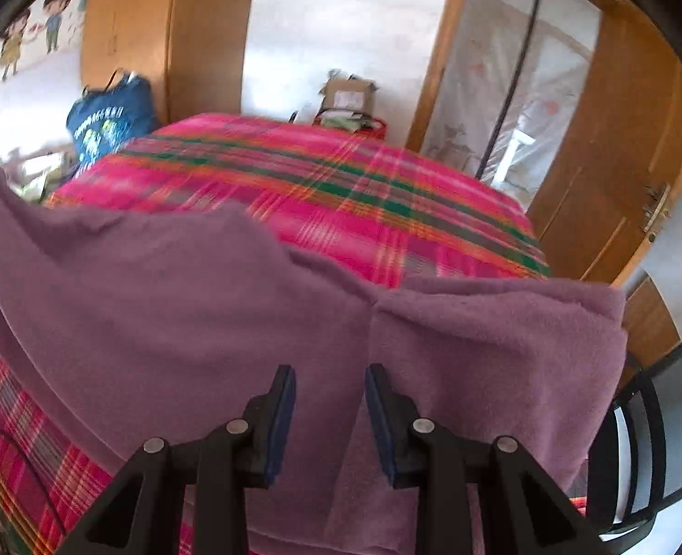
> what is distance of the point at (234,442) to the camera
64 mm
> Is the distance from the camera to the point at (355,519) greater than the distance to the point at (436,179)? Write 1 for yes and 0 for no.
0
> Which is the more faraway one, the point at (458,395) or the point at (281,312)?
The point at (281,312)
